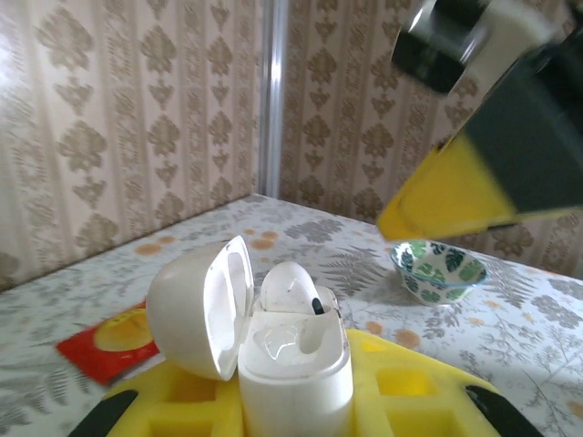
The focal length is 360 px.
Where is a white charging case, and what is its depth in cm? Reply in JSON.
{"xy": [290, 352], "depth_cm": 6.2}
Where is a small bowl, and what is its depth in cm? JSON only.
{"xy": [438, 272], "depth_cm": 51.4}
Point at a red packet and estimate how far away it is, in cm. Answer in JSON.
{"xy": [112, 346], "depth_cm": 34.2}
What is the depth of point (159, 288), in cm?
6.1
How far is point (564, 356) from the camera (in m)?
0.396
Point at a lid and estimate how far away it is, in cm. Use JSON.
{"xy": [199, 300], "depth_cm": 5.6}
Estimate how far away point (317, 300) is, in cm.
8.2
